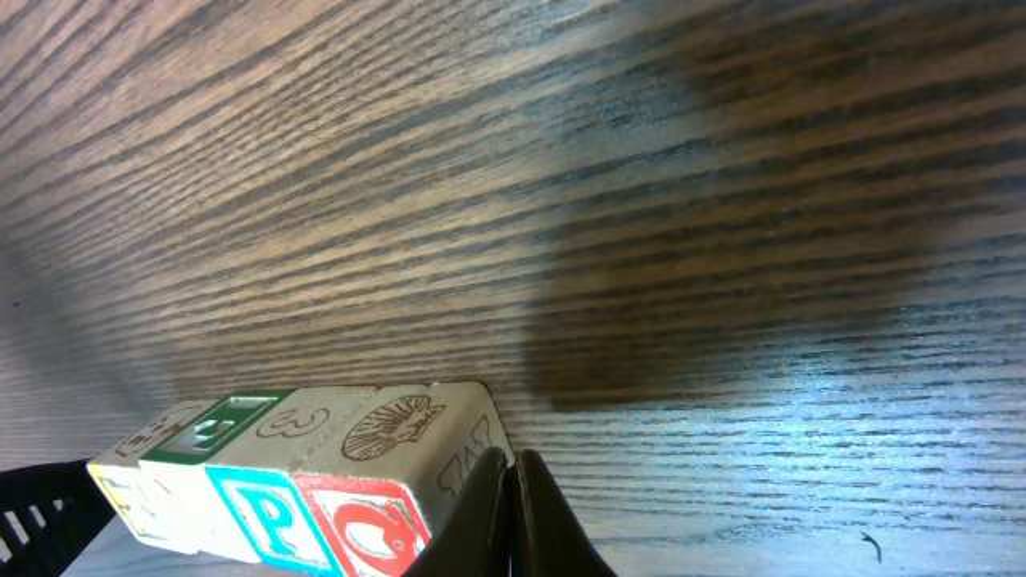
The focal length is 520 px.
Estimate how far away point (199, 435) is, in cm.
13.2
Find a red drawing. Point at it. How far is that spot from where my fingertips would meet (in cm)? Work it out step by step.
Where the fingertips would meet: pixel (507, 477), depth ~ 9.5 cm
Red drawing: pixel (393, 425), depth ~ 10.5 cm
Ahead = object depth - fingertip depth = 10.5 - 9.5 = 1.0 cm
Right of the fingertips ~ -2.3 cm
Down from the fingertips ~ -0.7 cm
Straight-line distance = sqrt(ahead**2 + right**2 + down**2) = sqrt(1.0**2 + (-2.3)**2 + (-0.7)**2) = 2.6 cm
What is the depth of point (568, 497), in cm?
11.4
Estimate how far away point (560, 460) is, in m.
0.111
